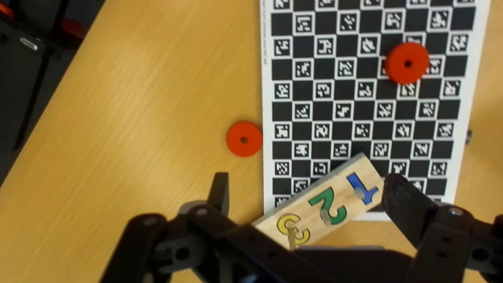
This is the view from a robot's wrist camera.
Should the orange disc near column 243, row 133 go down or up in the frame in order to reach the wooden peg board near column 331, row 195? down
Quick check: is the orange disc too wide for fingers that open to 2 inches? no
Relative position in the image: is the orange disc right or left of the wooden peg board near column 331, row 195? left
